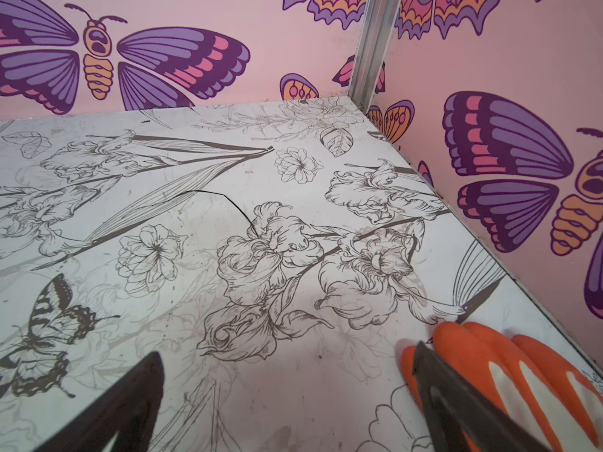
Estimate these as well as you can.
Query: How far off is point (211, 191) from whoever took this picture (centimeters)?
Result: 26.1 centimeters
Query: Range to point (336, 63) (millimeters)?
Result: 434 millimeters
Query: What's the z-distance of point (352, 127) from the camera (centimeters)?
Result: 37.2 centimeters
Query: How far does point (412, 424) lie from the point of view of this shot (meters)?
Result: 0.158 meters
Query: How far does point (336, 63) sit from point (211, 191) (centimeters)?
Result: 32.3 centimeters
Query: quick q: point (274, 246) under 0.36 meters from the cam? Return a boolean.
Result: true
